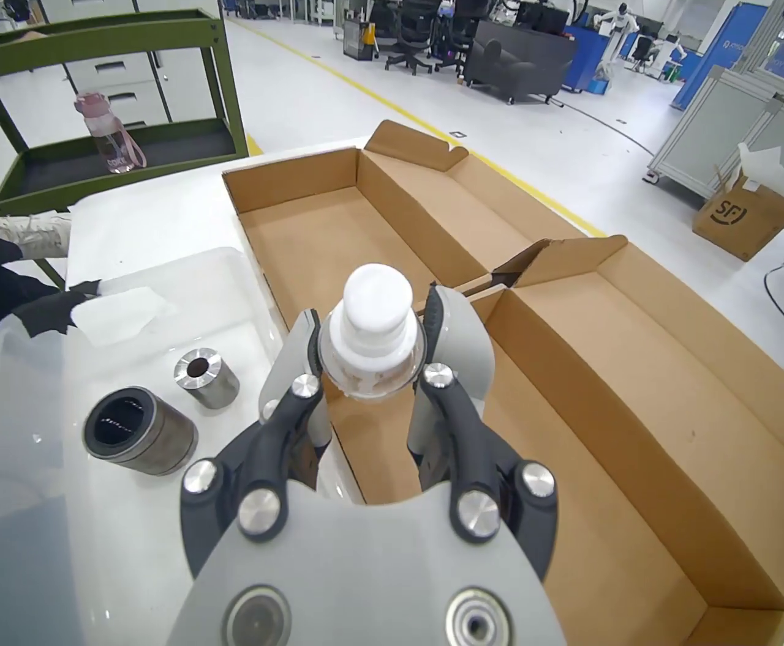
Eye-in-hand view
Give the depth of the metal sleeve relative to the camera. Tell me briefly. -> Depth: 7.5 in.
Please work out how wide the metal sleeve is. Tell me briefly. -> Around 2.2 in, I'd say.
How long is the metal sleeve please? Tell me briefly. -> About 3.2 in.
